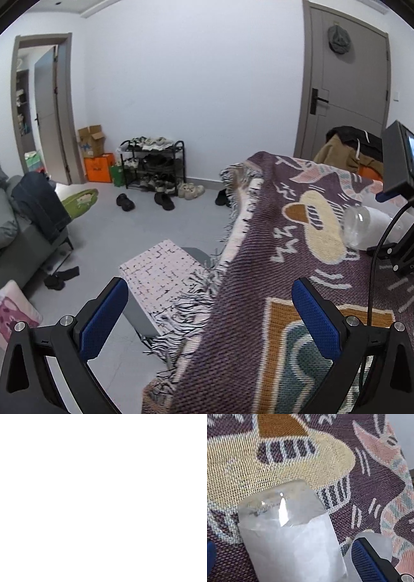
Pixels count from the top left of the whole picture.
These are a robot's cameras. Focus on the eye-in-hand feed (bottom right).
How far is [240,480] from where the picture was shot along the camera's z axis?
15.5 cm

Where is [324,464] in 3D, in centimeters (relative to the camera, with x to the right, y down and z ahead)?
(1.7, -4.0, 22.5)

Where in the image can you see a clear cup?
(295, 548)

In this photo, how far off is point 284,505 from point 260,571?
0.051 m

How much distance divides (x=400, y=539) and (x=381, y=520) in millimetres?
67

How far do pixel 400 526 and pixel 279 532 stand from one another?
27.4cm

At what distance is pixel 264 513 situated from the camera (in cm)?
11.4

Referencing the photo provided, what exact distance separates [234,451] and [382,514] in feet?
0.799

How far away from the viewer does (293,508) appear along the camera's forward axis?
0.116m

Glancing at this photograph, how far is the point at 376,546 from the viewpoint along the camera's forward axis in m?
0.186

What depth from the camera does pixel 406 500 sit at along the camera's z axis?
11.92 inches

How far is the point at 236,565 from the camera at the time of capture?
140mm

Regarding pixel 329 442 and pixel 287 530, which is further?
pixel 329 442

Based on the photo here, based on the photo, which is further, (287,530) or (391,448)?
(391,448)

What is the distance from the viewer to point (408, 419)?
1.270 metres

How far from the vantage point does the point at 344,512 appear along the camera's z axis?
23.4cm

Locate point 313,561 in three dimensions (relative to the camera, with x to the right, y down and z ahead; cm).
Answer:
(0.3, 3.9, 11.2)

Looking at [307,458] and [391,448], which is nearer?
[307,458]
